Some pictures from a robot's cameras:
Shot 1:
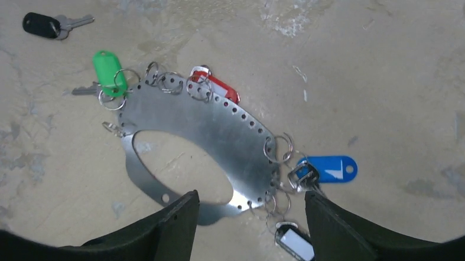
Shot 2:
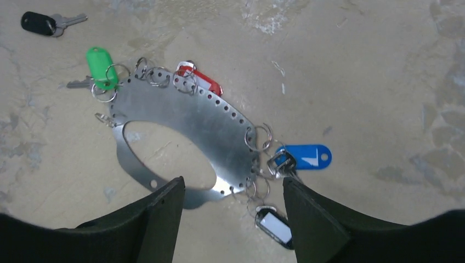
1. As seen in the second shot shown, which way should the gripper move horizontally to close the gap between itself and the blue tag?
right
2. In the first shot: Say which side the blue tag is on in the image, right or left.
right
